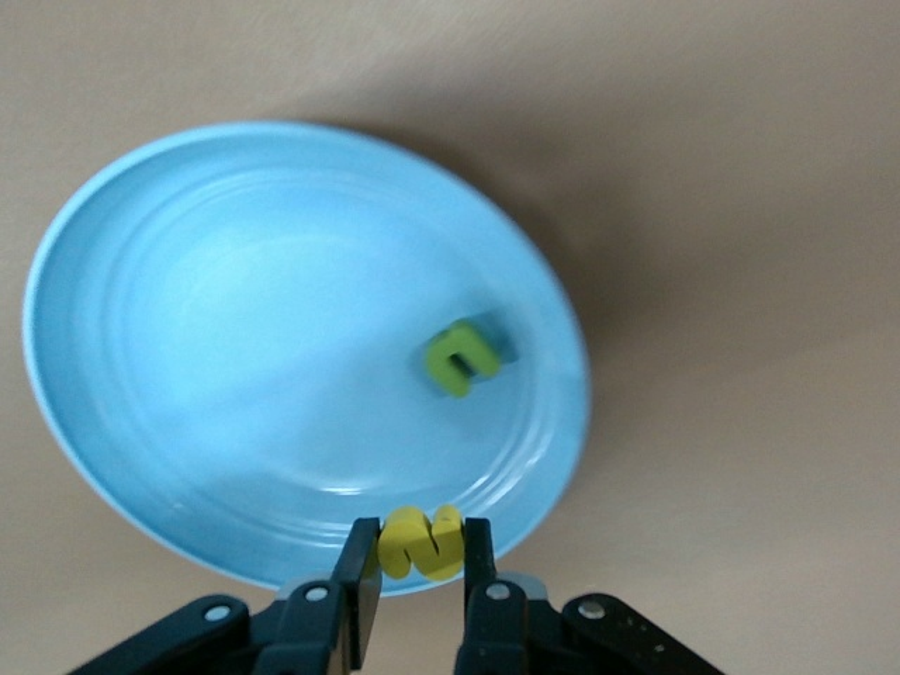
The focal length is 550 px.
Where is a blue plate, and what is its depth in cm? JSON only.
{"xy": [211, 353], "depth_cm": 21.0}
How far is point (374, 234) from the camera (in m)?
0.19
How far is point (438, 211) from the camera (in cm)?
17.5
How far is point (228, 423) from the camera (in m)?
0.22
